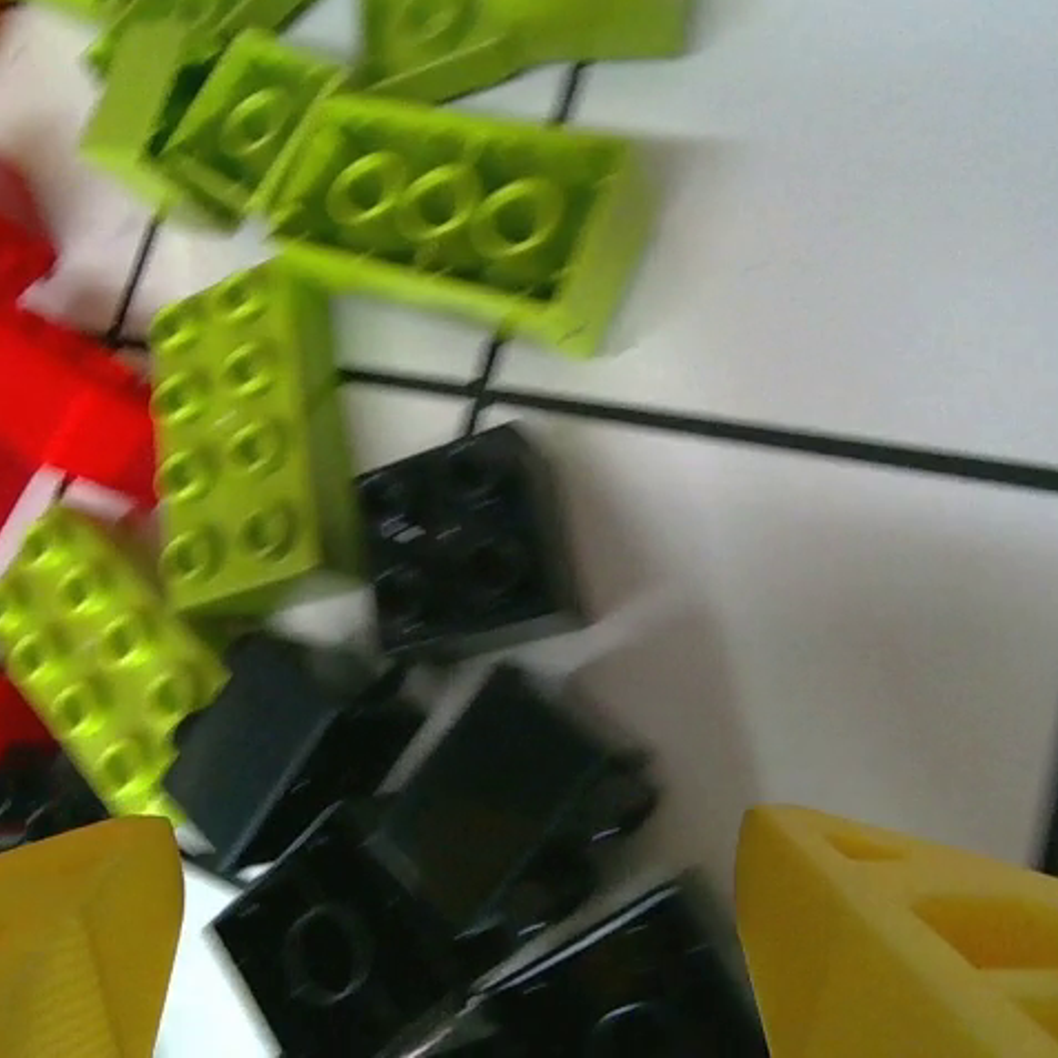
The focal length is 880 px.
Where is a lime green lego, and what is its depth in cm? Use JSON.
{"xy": [112, 670], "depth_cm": 16.2}
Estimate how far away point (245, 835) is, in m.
0.129
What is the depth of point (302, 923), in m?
0.130
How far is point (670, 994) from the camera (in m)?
0.110
